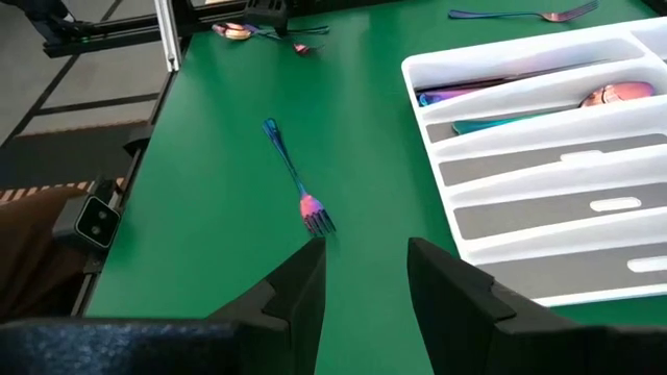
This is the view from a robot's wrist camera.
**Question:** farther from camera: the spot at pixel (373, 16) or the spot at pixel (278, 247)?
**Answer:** The spot at pixel (373, 16).

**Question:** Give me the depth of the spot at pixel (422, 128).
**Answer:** 34.1 centimetres.

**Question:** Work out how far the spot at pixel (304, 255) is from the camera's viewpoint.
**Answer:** 8.8 centimetres.

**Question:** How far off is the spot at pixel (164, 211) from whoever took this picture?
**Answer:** 36.7 centimetres.

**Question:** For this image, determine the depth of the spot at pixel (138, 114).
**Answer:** 197.8 centimetres.

